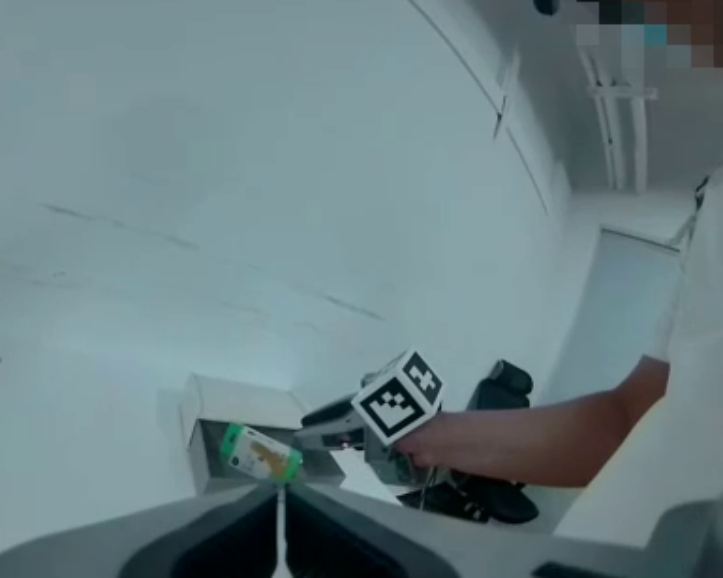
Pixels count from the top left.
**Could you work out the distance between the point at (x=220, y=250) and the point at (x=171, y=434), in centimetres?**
About 41.7 cm

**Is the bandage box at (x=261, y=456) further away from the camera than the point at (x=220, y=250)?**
No

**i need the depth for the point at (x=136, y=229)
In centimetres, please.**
About 46.9 cm

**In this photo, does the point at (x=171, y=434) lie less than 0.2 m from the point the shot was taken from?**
No

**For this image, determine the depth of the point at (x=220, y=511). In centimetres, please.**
About 6.2 cm

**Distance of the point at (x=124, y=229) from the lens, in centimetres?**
About 45.4 cm

